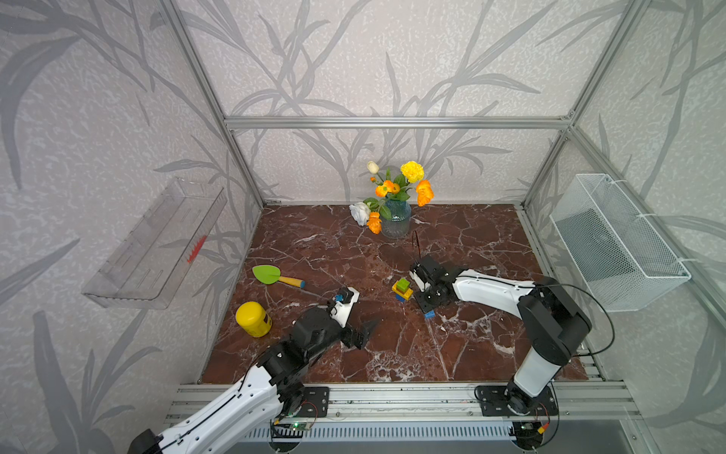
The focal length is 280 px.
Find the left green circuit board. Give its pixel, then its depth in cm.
(295, 425), 71.8 cm
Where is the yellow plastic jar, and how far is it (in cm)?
(251, 316), 79.9 cm
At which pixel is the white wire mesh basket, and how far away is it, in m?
(633, 275), 0.611 m
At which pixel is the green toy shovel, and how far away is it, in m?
(266, 274), 1.004 m
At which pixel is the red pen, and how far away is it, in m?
(195, 250), 0.680 m
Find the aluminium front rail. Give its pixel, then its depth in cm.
(591, 402), 76.7 cm
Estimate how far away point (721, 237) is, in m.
0.562
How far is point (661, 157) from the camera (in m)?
0.683
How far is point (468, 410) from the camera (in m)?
0.742
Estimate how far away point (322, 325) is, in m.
0.587
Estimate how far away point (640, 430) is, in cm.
72.1
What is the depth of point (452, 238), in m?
1.123
